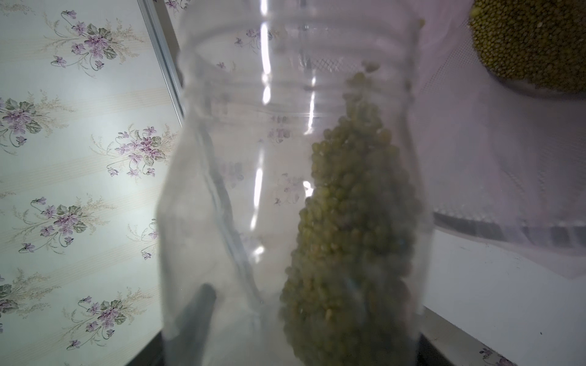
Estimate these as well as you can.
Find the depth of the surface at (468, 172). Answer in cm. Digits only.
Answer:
12.4
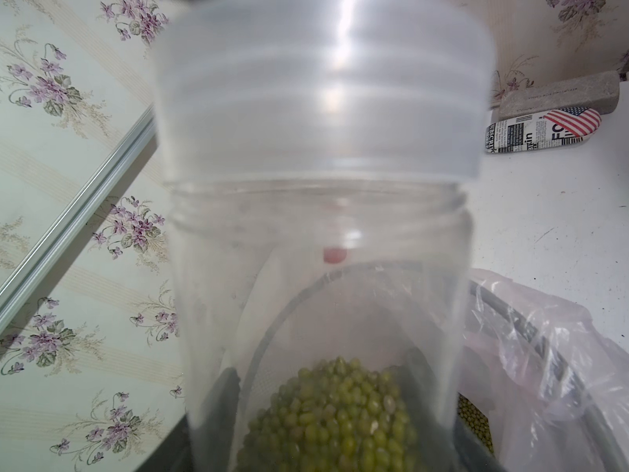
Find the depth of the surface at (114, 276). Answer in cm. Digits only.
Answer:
52.1
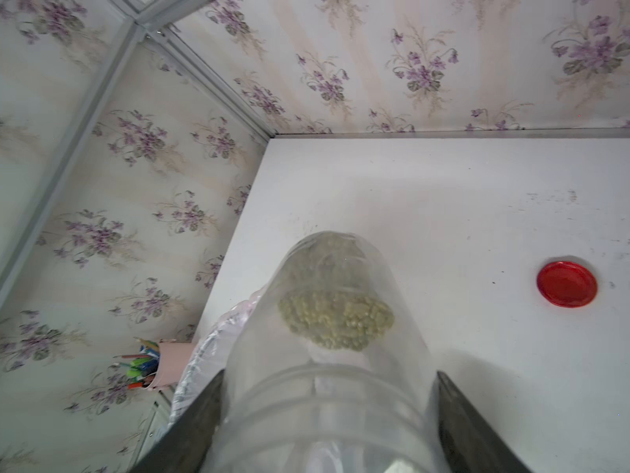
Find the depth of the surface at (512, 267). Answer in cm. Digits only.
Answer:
39.9
